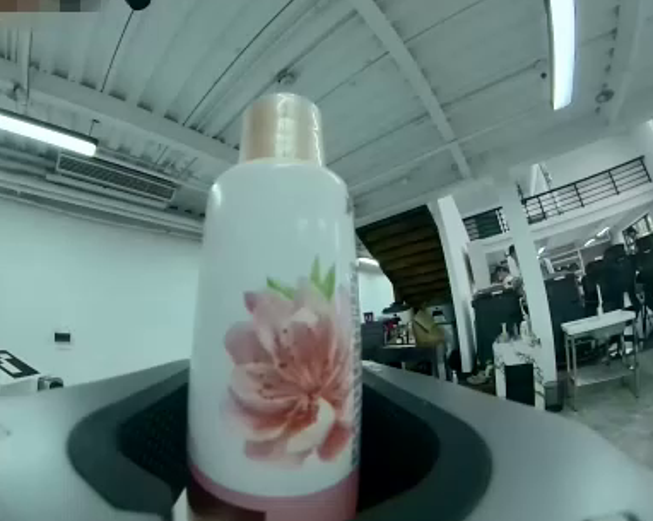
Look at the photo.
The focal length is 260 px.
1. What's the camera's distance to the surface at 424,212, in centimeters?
406.2 cm.
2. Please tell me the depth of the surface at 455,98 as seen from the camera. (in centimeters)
197.4 cm.
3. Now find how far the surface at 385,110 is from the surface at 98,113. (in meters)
2.362 m.
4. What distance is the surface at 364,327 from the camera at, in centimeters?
381.3 cm.
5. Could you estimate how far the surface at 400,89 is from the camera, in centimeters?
185.7 cm.
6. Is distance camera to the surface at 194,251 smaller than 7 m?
Yes.
